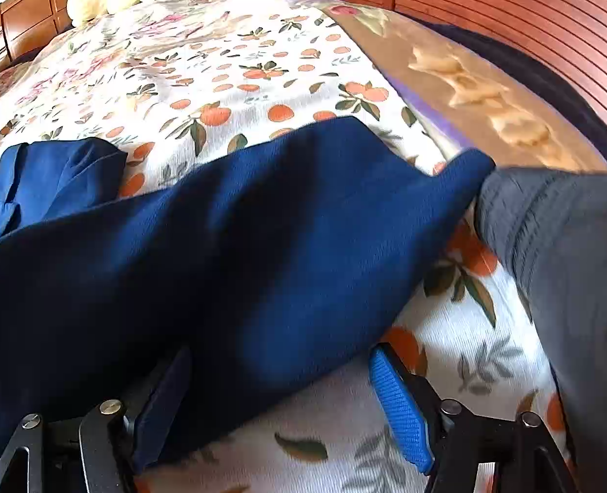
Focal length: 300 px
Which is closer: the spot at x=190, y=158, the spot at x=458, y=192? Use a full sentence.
Between the spot at x=190, y=158 and the spot at x=458, y=192, the one more in the foreground is the spot at x=458, y=192.
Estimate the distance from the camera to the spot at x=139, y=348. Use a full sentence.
In camera coordinates, the spot at x=139, y=348 has a depth of 9.4 cm.
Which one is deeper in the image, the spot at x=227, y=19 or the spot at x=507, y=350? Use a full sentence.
Of the spot at x=507, y=350 and the spot at x=227, y=19, the camera is farther from the spot at x=227, y=19.
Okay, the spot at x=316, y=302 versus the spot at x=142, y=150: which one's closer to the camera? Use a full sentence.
Depth-wise, of the spot at x=316, y=302 and the spot at x=142, y=150, the nearer is the spot at x=316, y=302.
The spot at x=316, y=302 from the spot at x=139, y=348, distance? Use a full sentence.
The vector from the spot at x=316, y=302 to the spot at x=139, y=348 has a length of 6.9 cm.
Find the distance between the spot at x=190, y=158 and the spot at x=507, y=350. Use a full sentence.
From the spot at x=190, y=158 to the spot at x=507, y=350 it is 21.2 cm.
